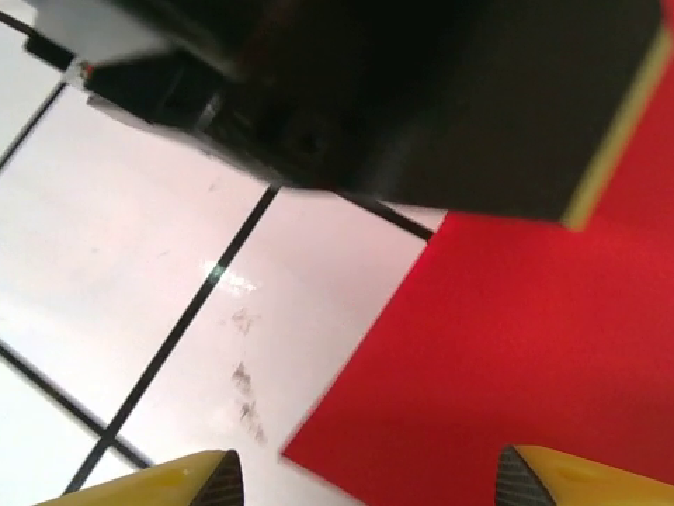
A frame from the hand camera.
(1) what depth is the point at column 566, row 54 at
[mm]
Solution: The point at column 566, row 54 has a depth from the camera of 75 mm.
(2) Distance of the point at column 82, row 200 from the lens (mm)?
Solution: Looking through the camera, the point at column 82, row 200 is about 195 mm away.
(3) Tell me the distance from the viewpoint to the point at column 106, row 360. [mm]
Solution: From the lens, the point at column 106, row 360 is about 173 mm away.
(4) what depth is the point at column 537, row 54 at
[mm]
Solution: The point at column 537, row 54 has a depth from the camera of 72 mm.
